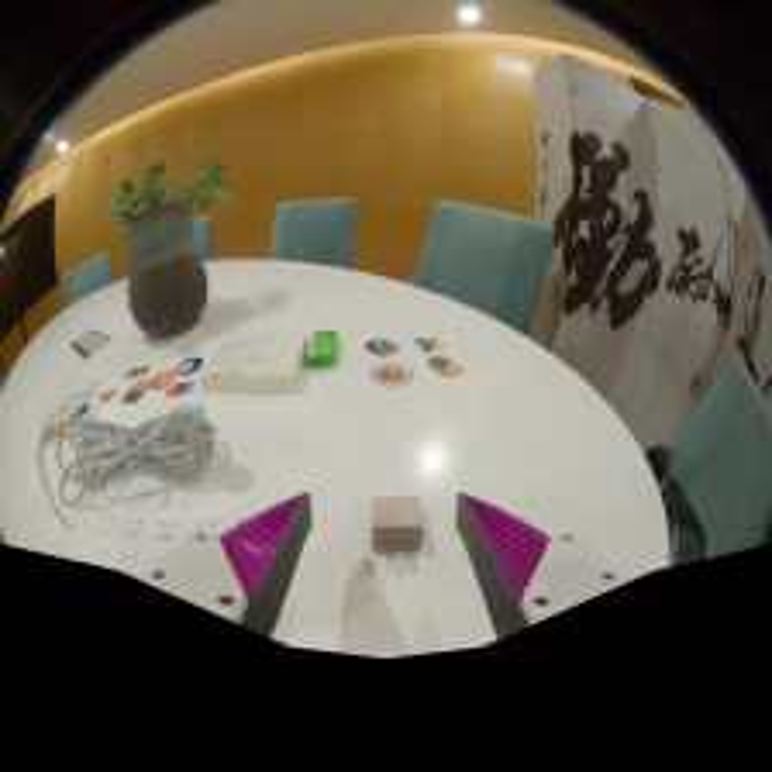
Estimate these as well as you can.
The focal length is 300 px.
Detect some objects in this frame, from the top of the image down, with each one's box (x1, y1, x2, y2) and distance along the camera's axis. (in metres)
- teal chair: [414, 200, 555, 334]; 0.906 m
- teal chair: [269, 200, 358, 269]; 1.250 m
- dark ceramic vase: [124, 200, 207, 338]; 0.433 m
- teal chair: [193, 214, 214, 262]; 1.274 m
- green box: [303, 331, 338, 369]; 0.426 m
- white power strip: [200, 334, 303, 393]; 0.391 m
- colorful sticker: [365, 338, 400, 358]; 0.492 m
- colorful sticker: [414, 338, 445, 355]; 0.497 m
- colorful sticker: [427, 355, 465, 379]; 0.449 m
- colorful sticker: [372, 362, 414, 386]; 0.428 m
- colorful sticker: [152, 369, 176, 389]; 0.397 m
- colorful sticker: [124, 379, 148, 403]; 0.371 m

